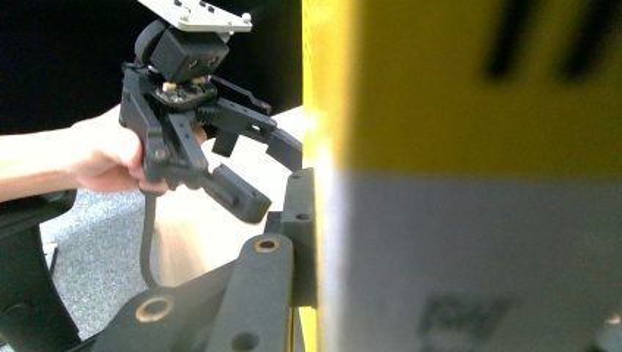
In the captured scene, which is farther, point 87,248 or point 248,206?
point 87,248

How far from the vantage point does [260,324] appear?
0.178ft

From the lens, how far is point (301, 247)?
0.082 m

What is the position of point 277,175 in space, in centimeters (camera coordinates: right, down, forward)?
(-4.1, 0.0, 40.3)

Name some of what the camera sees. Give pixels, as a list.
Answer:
- cover (454,109)

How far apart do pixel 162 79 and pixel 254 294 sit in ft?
0.677

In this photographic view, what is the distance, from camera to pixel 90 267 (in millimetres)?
1282

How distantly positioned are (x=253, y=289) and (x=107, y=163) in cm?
23.5

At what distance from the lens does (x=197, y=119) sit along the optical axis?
23.7 centimetres

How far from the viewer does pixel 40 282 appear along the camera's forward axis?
1.272ft

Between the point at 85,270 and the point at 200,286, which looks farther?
the point at 85,270

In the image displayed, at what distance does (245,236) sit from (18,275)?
0.902 feet

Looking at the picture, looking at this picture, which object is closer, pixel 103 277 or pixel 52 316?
pixel 52 316

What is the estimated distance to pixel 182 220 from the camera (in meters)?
0.365

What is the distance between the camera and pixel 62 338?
1.388 feet

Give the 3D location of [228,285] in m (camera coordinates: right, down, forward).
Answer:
(-0.016, 0.022, 0.063)

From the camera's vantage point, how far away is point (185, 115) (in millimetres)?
224
